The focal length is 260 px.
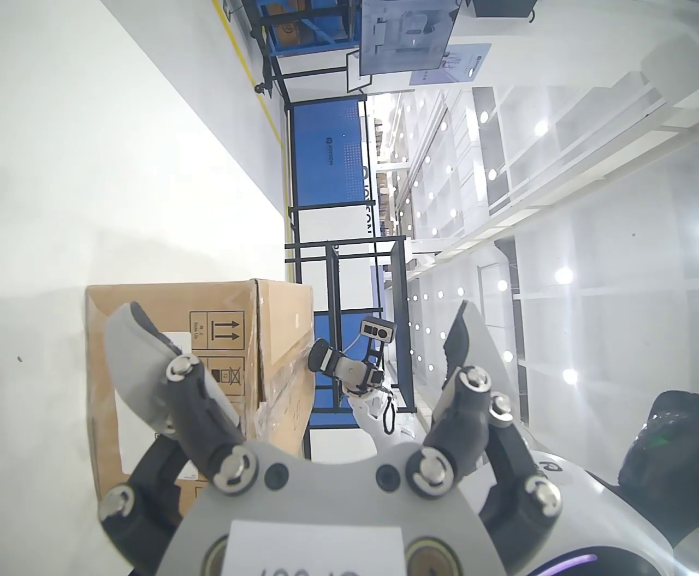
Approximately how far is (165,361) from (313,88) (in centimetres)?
423.6

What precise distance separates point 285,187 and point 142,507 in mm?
3661

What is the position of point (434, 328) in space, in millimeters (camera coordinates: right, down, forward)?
(2424, 851, 6256)

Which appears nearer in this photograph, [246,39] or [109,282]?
[109,282]

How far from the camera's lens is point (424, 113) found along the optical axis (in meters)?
4.846

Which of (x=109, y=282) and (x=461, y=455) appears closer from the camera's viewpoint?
(x=461, y=455)

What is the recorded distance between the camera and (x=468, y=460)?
62 mm

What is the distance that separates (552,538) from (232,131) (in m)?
2.466

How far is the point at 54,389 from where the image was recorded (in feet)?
0.622

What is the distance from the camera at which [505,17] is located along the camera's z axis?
2234 millimetres

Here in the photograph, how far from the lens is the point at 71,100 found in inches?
8.01

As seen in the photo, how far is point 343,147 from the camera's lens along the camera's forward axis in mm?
3510

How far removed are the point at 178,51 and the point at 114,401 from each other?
184.2 cm

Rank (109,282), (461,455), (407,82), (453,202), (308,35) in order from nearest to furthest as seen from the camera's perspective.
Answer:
(461,455) → (109,282) → (308,35) → (407,82) → (453,202)

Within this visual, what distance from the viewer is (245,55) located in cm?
219.8

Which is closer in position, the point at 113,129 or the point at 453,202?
the point at 113,129

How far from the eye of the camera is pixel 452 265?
6.014 meters

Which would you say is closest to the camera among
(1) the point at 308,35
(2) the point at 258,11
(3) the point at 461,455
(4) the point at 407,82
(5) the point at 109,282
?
(3) the point at 461,455

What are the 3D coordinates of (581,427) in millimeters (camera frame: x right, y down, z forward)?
(3737, 2039, 3656)

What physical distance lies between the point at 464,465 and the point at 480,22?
3.756 meters

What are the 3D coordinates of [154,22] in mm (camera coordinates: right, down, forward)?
(-842, -1266, 1088)

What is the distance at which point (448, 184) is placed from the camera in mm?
5557

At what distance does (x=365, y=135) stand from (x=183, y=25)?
2.658 metres
